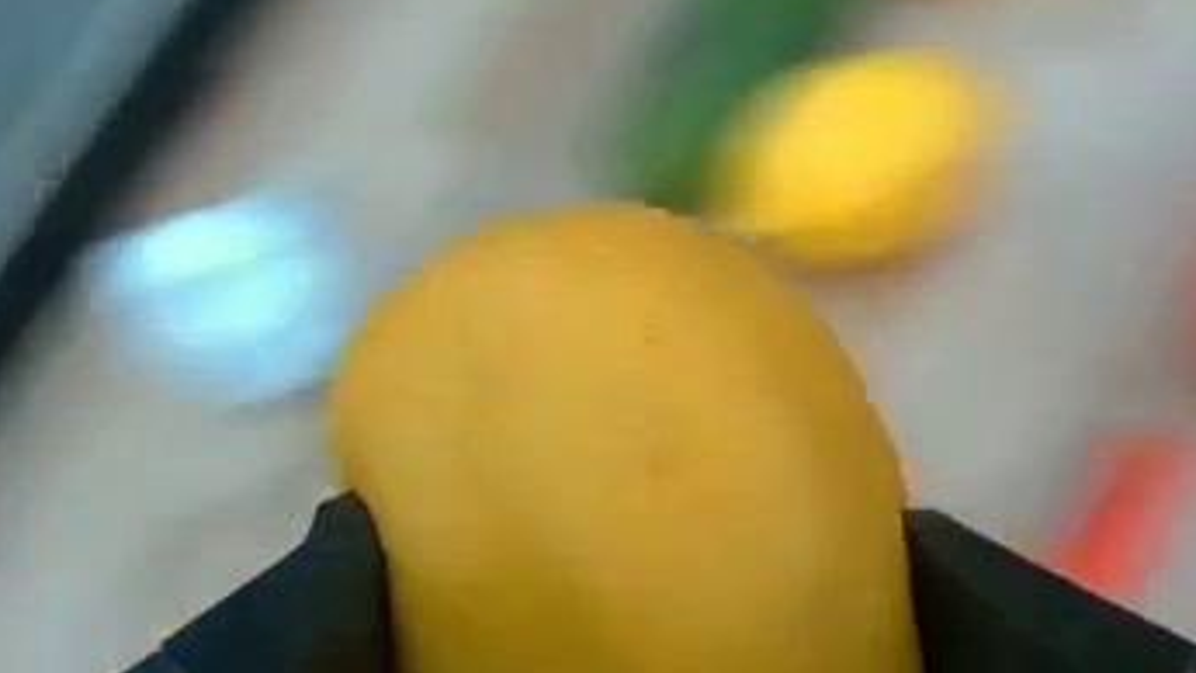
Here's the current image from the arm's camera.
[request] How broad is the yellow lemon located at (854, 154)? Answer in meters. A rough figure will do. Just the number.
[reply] 0.06
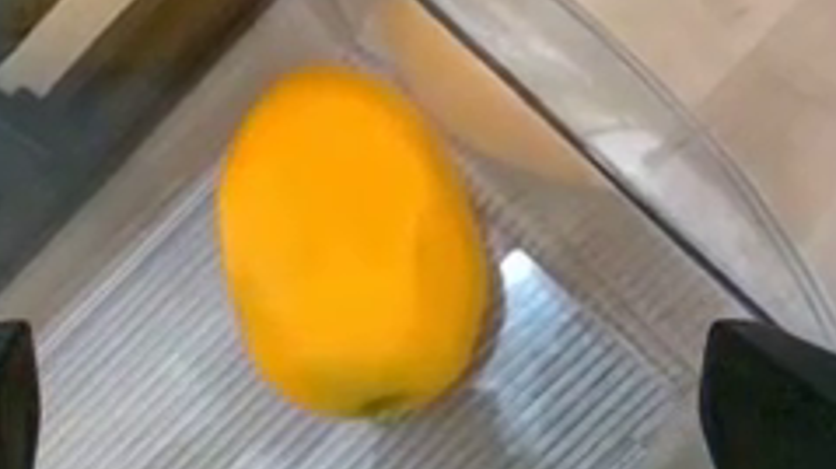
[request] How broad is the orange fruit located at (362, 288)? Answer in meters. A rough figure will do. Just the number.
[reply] 0.05
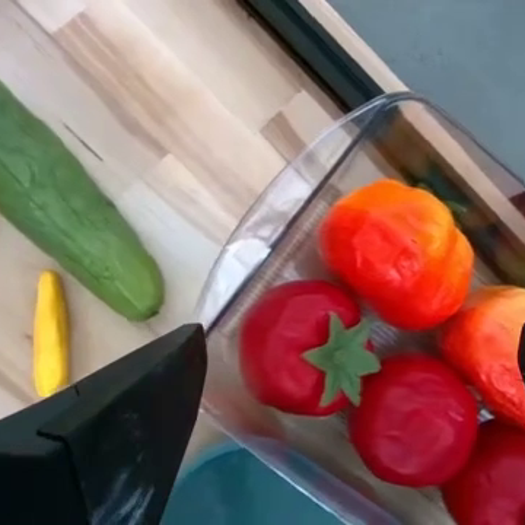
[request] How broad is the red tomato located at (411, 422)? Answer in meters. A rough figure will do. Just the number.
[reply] 0.06
